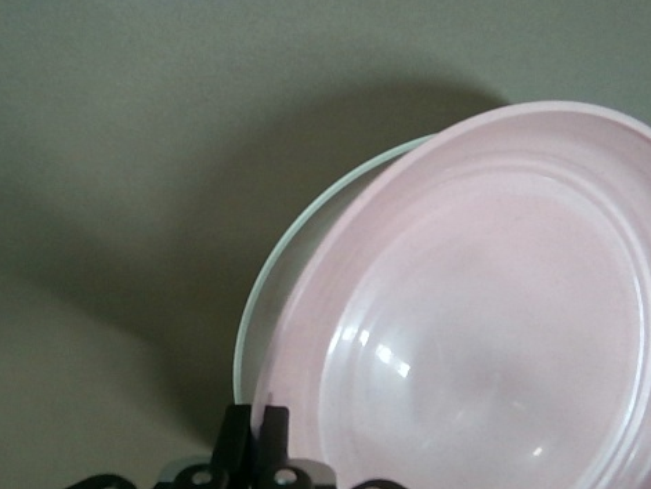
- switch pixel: switch not visible
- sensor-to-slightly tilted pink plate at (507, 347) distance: 172 mm
